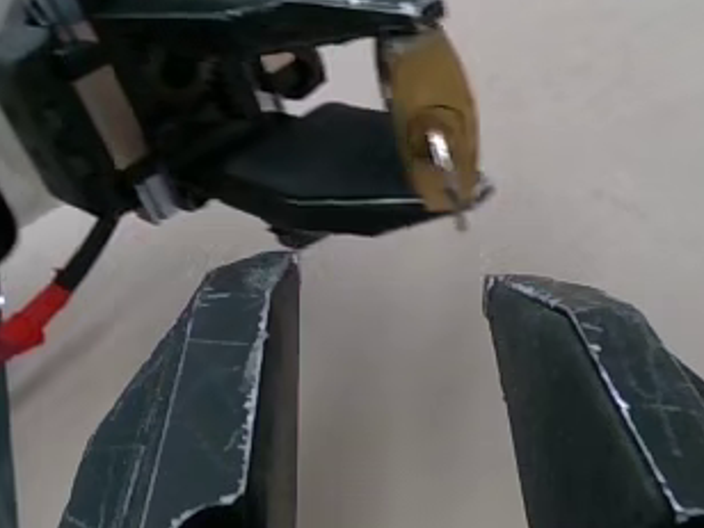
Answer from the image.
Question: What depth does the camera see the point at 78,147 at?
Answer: About 17.0 cm from the camera.

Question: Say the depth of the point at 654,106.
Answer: 28.7 cm from the camera.

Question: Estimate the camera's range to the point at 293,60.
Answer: Maybe 18.8 cm.

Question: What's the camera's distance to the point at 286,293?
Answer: I'd say 9.5 cm.

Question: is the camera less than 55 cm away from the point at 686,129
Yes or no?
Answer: Yes.

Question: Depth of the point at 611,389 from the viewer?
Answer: Estimated at 7.2 cm.

